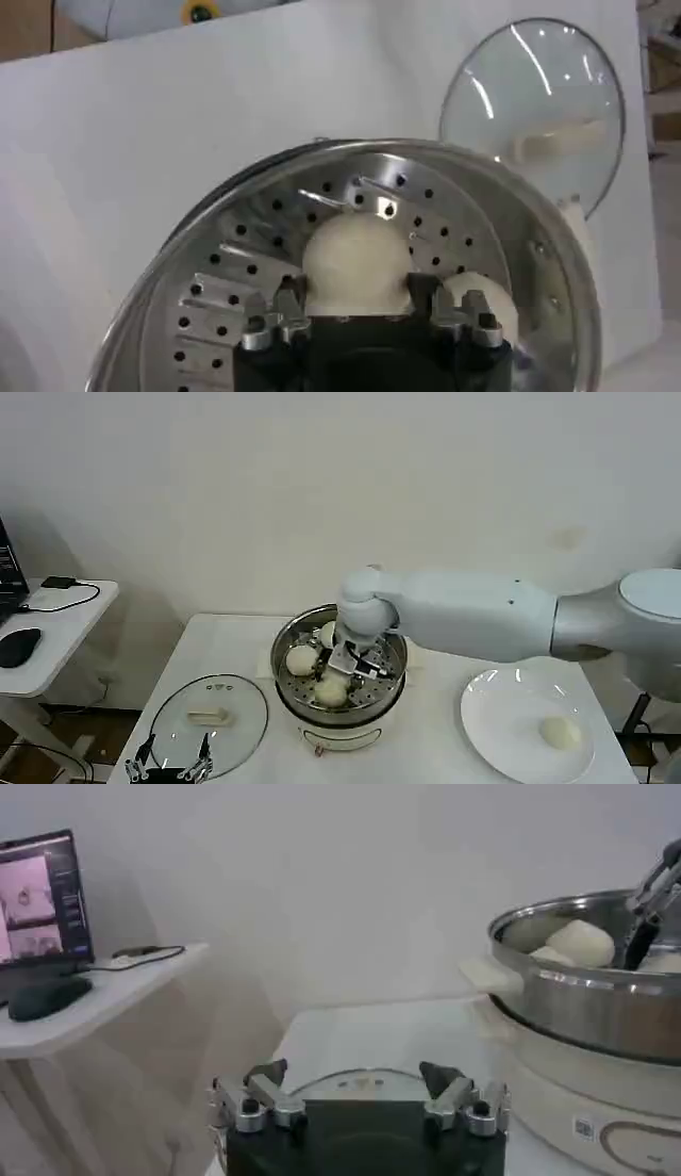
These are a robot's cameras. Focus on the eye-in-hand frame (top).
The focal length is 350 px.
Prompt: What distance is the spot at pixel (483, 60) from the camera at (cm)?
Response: 42.1 centimeters

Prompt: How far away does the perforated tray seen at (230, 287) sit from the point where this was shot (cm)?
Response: 22.8 centimeters

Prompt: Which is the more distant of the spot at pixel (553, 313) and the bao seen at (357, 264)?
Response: the spot at pixel (553, 313)

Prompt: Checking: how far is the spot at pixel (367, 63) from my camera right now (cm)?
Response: 38.5 centimeters

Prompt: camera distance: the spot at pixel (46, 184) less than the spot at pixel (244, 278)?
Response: nope

